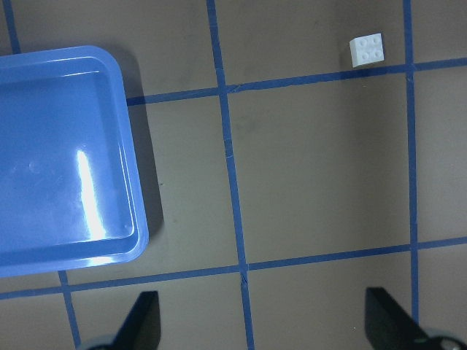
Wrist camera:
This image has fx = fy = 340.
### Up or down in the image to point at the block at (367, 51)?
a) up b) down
a) up

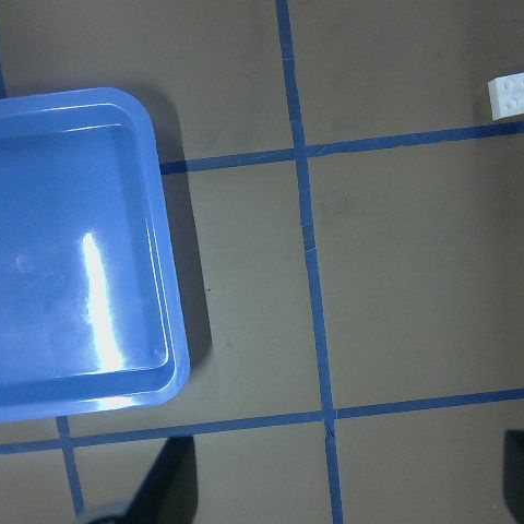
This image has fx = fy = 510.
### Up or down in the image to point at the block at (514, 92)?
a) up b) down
a) up

